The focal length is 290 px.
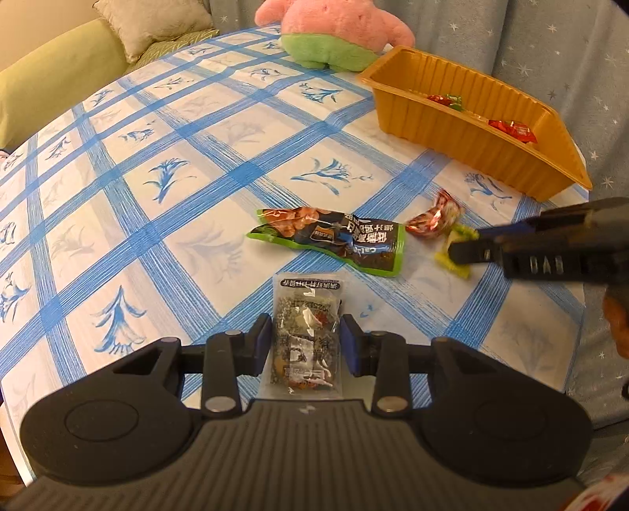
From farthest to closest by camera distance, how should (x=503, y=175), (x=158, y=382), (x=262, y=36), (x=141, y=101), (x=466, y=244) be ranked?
(x=262, y=36)
(x=141, y=101)
(x=503, y=175)
(x=466, y=244)
(x=158, y=382)

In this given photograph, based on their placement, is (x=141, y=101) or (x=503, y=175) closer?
(x=503, y=175)

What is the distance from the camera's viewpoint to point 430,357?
0.086 metres

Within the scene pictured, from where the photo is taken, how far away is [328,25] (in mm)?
323

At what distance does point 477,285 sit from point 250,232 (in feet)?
0.596

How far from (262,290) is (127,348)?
108 mm

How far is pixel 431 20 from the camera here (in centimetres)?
49.3

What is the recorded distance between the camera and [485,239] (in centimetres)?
16.5

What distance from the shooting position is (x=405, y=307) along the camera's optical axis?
194 mm

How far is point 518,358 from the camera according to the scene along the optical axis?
6.56 inches

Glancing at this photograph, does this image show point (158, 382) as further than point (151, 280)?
No

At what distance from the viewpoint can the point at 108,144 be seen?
0.309 m

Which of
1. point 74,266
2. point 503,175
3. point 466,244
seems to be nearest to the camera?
point 466,244

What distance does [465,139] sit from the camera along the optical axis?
0.251 m

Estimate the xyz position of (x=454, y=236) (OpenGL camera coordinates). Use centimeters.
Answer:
(11.6, 1.0, -21.1)

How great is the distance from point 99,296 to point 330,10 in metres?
0.439

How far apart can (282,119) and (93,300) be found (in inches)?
10.92

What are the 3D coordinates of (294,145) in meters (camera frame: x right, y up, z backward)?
(-0.013, 0.108, -0.294)

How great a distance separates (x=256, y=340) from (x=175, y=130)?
12.22 inches

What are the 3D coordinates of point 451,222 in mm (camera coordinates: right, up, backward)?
(120, 22, -221)

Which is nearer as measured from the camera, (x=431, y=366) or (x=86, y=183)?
(x=431, y=366)

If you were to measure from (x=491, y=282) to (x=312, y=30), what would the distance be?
15.44 inches

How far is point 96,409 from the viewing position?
0.156 feet
